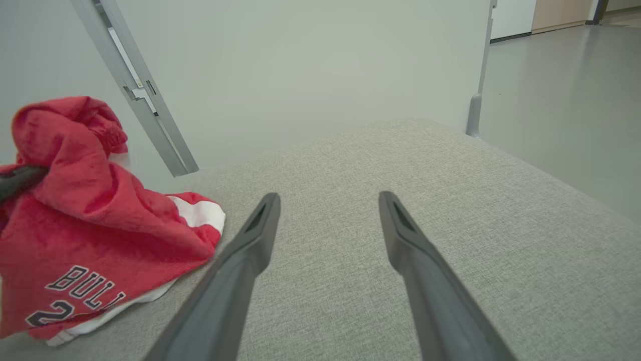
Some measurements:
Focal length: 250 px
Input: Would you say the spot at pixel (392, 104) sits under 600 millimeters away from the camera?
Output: no
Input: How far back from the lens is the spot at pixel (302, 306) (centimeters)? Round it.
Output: roughly 19 centimeters
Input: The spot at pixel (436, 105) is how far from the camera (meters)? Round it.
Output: roughly 0.81 meters
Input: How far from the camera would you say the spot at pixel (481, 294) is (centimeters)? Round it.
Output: roughly 17 centimeters
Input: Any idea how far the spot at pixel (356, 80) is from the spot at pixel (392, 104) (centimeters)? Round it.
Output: roughly 14 centimeters
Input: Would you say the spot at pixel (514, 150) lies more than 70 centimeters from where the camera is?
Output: yes
